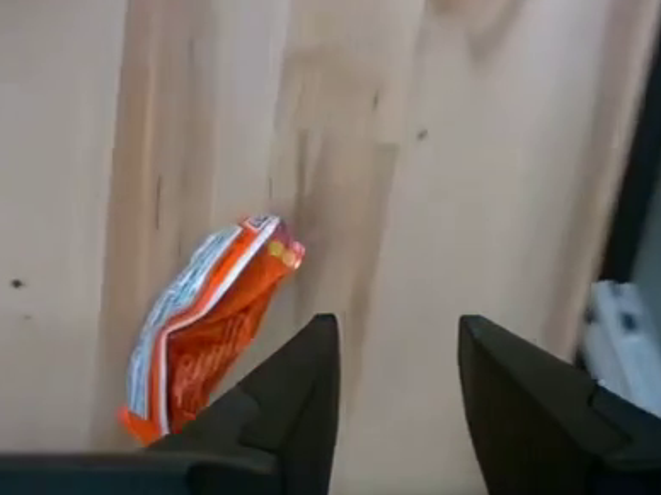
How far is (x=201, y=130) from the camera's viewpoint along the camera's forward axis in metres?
0.169

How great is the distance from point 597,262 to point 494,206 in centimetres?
5.8

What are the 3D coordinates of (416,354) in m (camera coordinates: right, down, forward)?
(0.033, 0.041, 0.212)

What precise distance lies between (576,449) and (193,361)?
4.94 inches

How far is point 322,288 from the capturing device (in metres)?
0.194

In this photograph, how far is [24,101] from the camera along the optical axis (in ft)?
0.507

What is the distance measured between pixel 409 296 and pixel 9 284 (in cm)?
13.0

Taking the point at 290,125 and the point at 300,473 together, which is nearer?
the point at 300,473

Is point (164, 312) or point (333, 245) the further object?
point (333, 245)

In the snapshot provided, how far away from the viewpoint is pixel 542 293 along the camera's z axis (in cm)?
22.2

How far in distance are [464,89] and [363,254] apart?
68mm

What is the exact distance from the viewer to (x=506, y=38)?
19.0 cm

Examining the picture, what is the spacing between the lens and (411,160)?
19.1cm

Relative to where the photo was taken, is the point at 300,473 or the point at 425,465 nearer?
the point at 300,473

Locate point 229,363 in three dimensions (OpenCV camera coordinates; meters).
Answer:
(-0.031, 0.036, 0.173)

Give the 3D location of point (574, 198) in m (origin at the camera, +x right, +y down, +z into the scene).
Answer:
(0.097, -0.020, 0.215)

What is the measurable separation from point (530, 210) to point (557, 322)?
0.052m

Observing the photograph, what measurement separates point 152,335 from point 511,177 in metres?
0.137

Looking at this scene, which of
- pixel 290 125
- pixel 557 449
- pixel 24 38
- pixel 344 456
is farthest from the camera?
pixel 344 456

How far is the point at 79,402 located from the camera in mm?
180

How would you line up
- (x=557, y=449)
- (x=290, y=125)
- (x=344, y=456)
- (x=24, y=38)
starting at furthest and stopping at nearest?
(x=344, y=456) > (x=290, y=125) > (x=24, y=38) > (x=557, y=449)

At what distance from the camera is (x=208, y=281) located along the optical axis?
0.165m

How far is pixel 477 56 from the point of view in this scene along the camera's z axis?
189 mm
